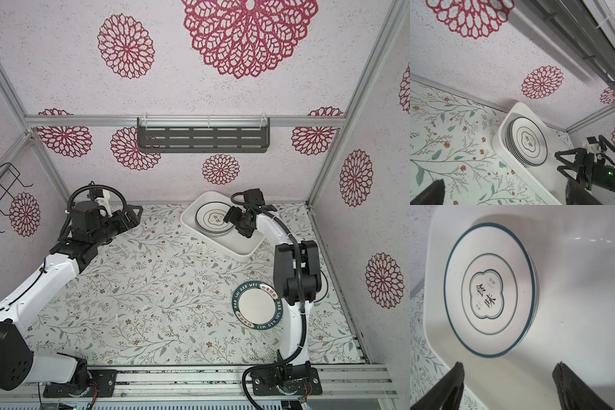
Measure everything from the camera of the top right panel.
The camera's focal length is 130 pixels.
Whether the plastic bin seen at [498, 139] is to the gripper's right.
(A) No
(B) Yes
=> (A) No
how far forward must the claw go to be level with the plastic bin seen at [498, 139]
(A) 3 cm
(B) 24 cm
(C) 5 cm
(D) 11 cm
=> (B) 24 cm
